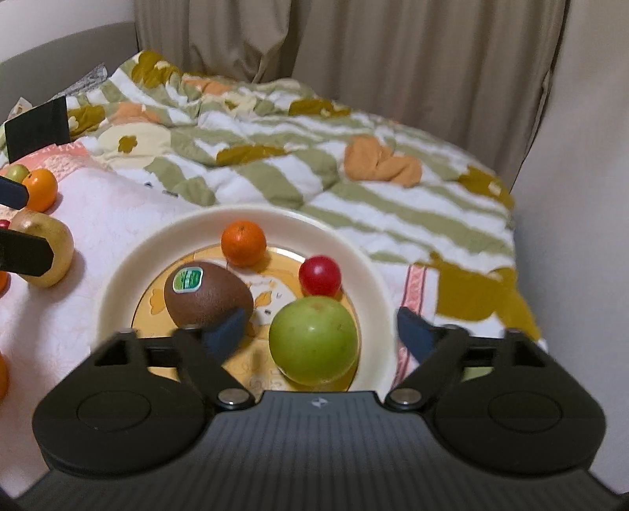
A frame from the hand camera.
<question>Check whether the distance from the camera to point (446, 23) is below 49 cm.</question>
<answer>No</answer>
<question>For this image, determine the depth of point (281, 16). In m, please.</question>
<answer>Estimated at 0.951 m.</answer>
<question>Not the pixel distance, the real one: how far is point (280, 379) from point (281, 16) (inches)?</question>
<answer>Roughly 51.0 in in a straight line.</answer>
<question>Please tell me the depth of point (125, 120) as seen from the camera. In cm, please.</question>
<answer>About 75.9 cm.</answer>
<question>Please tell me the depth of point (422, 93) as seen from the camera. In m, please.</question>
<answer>That's 1.078 m.</answer>
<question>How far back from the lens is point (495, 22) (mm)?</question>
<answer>Maybe 745 mm.</answer>
